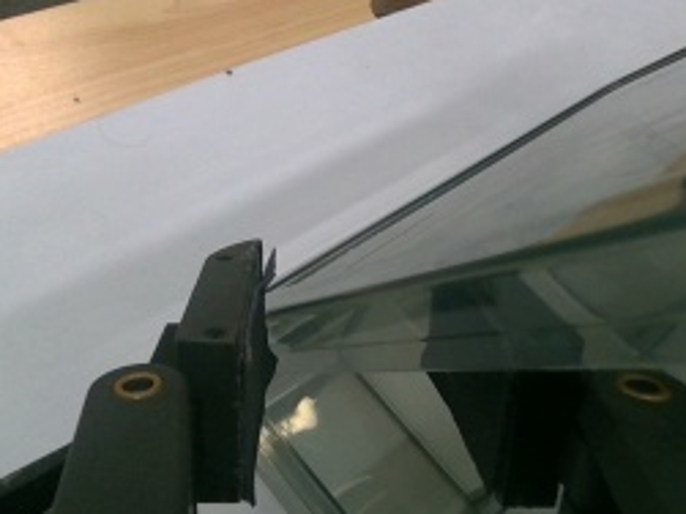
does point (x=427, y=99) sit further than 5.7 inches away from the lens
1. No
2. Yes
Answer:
2.
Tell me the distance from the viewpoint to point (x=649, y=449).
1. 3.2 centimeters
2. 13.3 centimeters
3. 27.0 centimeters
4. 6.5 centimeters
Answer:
4.
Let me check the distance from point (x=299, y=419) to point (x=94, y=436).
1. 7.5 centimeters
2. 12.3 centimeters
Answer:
2.
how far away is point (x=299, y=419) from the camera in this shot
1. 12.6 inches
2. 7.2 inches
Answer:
2.
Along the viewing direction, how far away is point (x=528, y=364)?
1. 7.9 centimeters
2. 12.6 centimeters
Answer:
1.
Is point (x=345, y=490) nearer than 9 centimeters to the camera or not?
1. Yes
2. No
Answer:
2.
